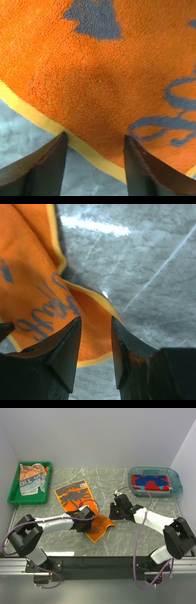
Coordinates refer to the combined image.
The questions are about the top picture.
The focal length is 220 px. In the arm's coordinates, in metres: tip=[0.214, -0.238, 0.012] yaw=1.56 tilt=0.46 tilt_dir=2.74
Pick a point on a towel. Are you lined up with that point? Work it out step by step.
Towel: at (121, 60)
Where the gripper would land: (94, 137)
Error right in the image: about 0.016 m
Error up in the image: about 0.052 m
Image right, in the arm's axes = (cos(yaw), sin(yaw)) = (cos(1.56), sin(1.56)) = (0.011, 1.000)
Image up, in the arm's axes = (-sin(yaw), cos(yaw)) = (-1.000, 0.011)
Move = error right * image right + error up * image up = 0.016 * (0.011, 1.000) + 0.052 * (-1.000, 0.011) = (-0.052, 0.017) m
Goal = tip + move = (0.214, -0.238) + (-0.052, 0.017) = (0.162, -0.221) m
Length of the move = sqrt((-0.052)^2 + 0.017^2) = 0.055 m
Lined up (within 0.02 m)? 0.055 >= 0.02, so no
